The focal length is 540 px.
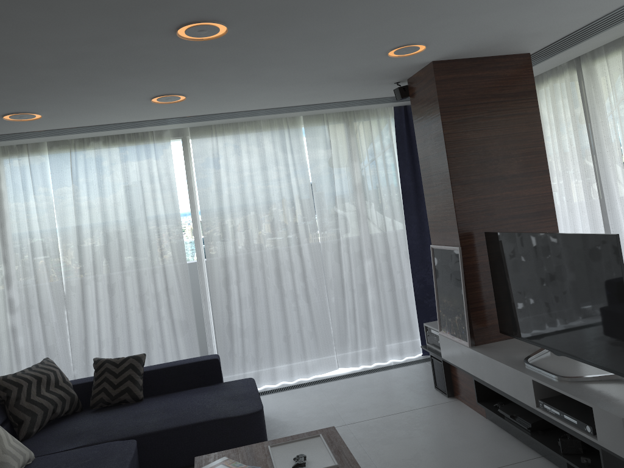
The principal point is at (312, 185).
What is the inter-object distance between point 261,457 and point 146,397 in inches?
72.9

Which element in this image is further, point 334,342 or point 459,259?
point 334,342

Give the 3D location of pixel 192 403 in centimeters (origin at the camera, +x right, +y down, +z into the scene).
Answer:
(-87, 159, 394)

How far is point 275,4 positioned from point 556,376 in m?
2.45

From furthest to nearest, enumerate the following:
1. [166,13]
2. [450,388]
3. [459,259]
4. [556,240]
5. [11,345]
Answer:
[11,345], [450,388], [459,259], [556,240], [166,13]

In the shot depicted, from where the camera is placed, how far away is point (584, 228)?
474 cm

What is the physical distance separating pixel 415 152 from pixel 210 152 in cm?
207

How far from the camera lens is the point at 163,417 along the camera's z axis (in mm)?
3747

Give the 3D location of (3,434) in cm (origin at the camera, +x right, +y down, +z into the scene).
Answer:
(-179, 144, 312)

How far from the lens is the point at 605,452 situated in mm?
2540

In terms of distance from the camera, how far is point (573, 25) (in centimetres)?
348

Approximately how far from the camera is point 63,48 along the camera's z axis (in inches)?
104

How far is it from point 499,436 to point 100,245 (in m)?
3.69

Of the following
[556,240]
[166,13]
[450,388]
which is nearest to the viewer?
[166,13]

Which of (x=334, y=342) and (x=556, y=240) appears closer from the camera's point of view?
(x=556, y=240)

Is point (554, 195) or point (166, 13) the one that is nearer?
point (166, 13)

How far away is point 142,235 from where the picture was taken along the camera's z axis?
16.7ft

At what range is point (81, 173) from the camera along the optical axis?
5.04 m

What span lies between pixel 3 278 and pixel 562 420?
4.56 m

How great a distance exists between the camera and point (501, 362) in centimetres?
336

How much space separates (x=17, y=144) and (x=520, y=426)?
4.56 metres

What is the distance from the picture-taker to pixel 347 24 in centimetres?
285

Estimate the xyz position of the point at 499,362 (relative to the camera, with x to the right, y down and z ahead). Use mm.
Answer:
(1175, 1102, 3363)
